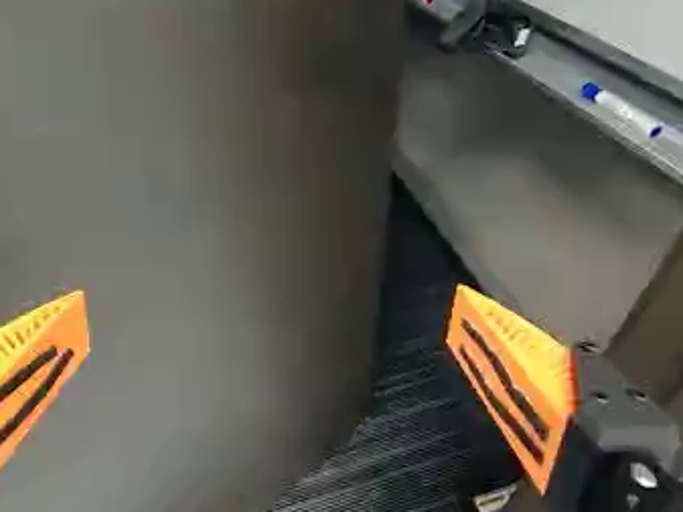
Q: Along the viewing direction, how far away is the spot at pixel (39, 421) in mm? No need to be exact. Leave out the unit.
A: 419
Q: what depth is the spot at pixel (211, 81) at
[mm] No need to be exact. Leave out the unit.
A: 353
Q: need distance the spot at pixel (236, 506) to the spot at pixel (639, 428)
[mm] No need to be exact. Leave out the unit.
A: 855
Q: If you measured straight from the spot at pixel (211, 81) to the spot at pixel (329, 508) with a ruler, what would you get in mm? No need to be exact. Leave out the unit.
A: 870
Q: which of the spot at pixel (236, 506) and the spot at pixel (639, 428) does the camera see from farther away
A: spot at pixel (236, 506)
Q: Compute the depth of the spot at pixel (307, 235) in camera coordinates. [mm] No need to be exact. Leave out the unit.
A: 562
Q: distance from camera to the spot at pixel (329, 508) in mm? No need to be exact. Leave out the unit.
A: 978
